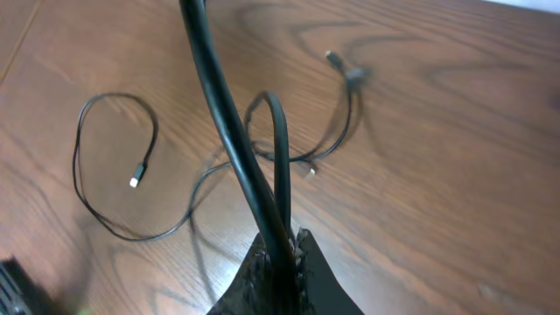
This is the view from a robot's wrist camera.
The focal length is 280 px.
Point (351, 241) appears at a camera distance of 35.2 centimetres.
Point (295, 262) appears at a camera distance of 8.4 centimetres.
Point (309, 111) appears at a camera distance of 40.0 centimetres.
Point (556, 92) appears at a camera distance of 30.0 centimetres.
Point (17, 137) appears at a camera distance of 66.1 centimetres.
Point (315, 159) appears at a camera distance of 38.6 centimetres.
